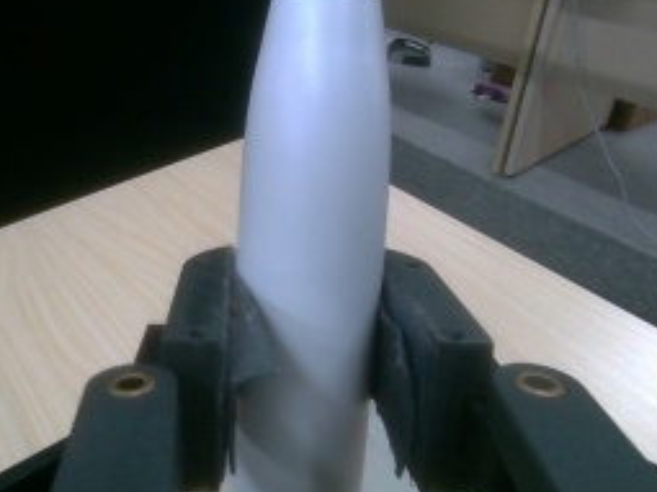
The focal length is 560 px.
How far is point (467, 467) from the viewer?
0.079 m

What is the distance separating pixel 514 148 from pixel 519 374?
5.470ft

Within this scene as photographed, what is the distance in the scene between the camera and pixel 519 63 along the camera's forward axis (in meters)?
1.557

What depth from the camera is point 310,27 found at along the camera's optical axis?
0.280 feet

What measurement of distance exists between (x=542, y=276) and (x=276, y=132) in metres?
0.408

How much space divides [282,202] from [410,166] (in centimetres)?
174.2

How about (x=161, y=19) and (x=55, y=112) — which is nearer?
(x=55, y=112)

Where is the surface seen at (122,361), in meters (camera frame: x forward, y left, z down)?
(0.362, 0.139, 0.078)

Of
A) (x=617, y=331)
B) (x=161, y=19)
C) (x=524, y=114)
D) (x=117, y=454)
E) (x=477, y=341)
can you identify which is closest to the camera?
(x=117, y=454)

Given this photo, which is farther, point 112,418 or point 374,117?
point 374,117

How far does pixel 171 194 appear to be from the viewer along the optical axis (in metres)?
0.523

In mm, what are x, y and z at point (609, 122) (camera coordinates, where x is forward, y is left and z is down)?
(1955, -895, -400)

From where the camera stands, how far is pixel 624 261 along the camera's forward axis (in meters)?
1.443

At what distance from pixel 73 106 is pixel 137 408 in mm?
618

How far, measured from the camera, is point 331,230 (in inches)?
3.43

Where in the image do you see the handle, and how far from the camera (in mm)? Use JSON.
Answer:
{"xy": [313, 204], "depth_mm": 86}

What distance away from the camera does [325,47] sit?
0.085 m

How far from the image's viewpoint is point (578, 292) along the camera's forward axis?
443 millimetres
